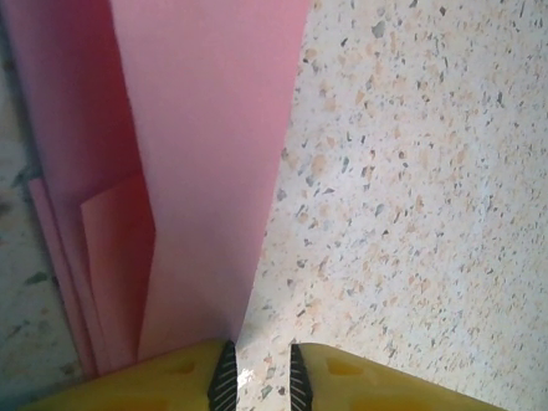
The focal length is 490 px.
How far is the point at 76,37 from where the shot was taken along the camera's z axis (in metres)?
0.060

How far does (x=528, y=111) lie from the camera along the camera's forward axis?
177 mm

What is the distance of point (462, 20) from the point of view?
5.10 inches

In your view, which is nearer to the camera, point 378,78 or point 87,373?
point 87,373

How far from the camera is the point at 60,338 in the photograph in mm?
71

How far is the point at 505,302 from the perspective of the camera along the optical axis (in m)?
0.210

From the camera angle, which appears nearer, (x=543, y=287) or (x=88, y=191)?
(x=88, y=191)

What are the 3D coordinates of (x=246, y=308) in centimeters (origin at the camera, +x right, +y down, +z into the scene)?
(-0.5, 2.0, 9.5)

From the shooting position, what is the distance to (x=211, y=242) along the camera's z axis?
0.083 m

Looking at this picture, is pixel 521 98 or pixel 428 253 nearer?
pixel 428 253

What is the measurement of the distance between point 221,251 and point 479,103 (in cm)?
10.3

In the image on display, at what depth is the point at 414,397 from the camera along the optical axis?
0.228 ft

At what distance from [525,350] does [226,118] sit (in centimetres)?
23.7

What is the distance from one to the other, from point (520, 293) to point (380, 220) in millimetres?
134

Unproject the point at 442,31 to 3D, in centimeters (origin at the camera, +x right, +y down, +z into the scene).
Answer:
(4.3, -4.5, 12.3)

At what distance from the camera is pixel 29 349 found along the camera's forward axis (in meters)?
0.068

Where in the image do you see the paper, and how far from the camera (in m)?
(204, 77), 0.073 m

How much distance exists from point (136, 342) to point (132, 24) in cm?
5.0
